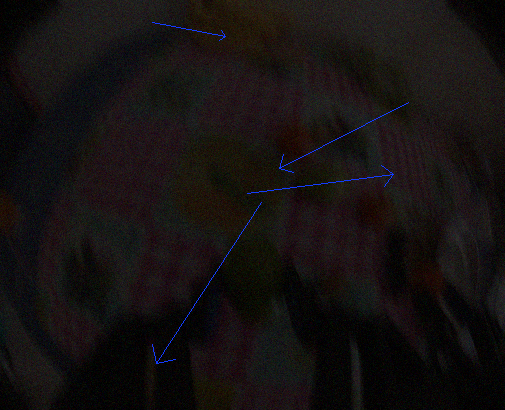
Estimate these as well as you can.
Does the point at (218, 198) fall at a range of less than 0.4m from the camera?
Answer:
yes
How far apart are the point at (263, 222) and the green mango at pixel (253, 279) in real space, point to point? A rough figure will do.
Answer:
0.09m
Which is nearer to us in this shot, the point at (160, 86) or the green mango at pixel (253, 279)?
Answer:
the green mango at pixel (253, 279)
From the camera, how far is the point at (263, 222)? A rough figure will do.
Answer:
0.18m
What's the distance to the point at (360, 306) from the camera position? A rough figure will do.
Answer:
0.16m
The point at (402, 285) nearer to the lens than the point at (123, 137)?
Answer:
yes
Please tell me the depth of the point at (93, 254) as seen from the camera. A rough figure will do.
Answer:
0.15m
